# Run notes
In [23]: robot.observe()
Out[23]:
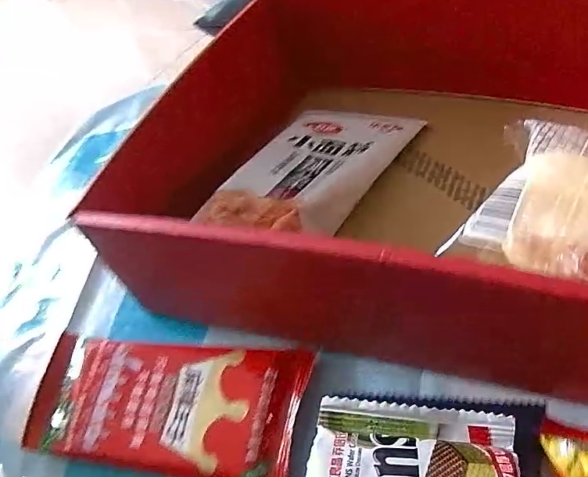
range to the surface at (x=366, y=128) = 29.1 centimetres
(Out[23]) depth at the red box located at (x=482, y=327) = 17.2 centimetres
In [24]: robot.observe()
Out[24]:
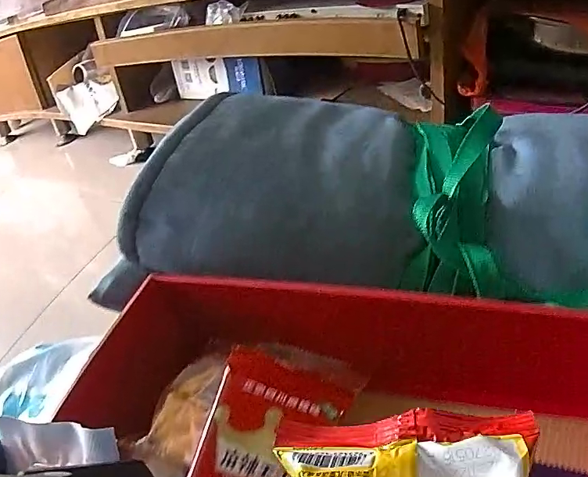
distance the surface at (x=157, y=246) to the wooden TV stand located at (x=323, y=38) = 56.0 centimetres
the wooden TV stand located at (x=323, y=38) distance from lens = 81.8 centimetres
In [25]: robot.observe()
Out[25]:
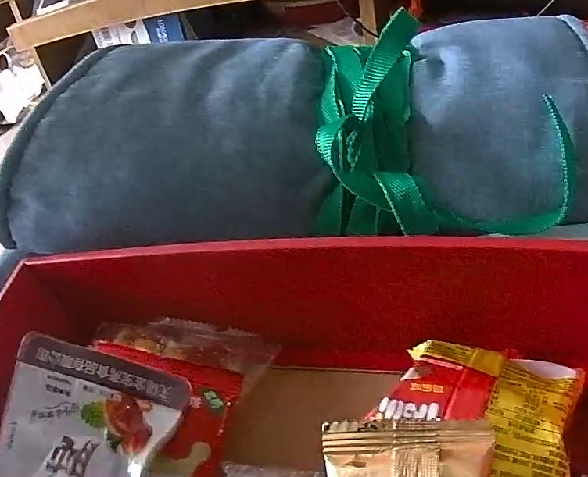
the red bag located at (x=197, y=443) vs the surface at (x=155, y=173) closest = the red bag located at (x=197, y=443)
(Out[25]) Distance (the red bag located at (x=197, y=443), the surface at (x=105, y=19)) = 86.8 centimetres
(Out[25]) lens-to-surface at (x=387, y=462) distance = 13.3 centimetres
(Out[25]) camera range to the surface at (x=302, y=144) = 30.0 centimetres
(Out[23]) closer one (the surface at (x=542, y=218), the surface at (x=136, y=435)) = the surface at (x=542, y=218)
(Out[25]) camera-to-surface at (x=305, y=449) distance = 22.4 centimetres
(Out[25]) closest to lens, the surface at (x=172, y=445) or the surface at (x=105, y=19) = the surface at (x=172, y=445)
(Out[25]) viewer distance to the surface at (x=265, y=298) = 23.6 centimetres
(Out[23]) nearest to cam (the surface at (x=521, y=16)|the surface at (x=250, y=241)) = the surface at (x=250, y=241)
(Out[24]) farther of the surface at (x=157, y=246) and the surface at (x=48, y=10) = the surface at (x=48, y=10)
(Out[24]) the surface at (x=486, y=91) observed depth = 78.8 centimetres
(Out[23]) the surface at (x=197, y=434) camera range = 21.3 centimetres
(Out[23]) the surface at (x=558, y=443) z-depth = 16.1 centimetres
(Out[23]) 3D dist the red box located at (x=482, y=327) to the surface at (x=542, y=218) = 4.7 centimetres
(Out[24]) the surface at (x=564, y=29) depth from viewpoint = 73.9 centimetres
